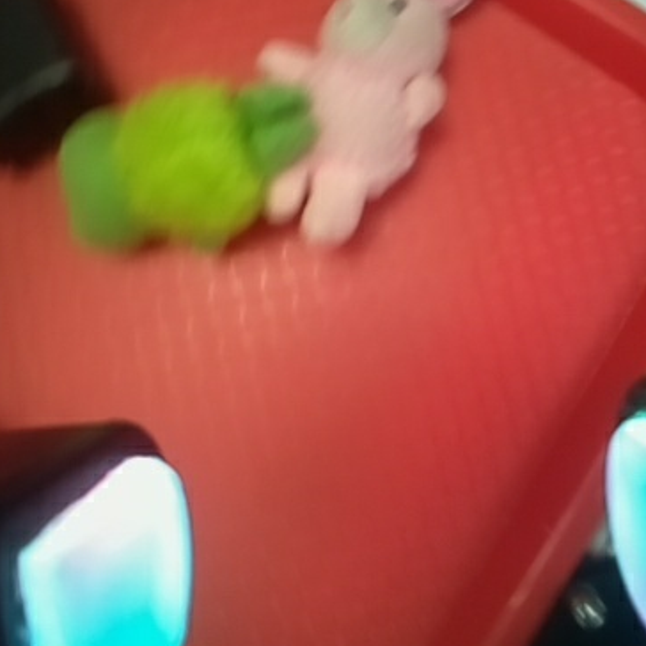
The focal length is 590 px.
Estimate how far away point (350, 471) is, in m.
0.18
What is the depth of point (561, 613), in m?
0.16
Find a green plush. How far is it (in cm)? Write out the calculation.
Position in the image: (178, 167)
Edges: (186, 82), (186, 244)
Size in the image = 244 - 82 = 162 px
Actual size ≈ 4.2 cm
Depth = focal length * actual size / size in the image = 590 * 4.2 / 162 = 15.3 cm
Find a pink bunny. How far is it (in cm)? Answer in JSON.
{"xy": [373, 70], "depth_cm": 15.5}
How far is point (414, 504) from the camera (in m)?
0.18
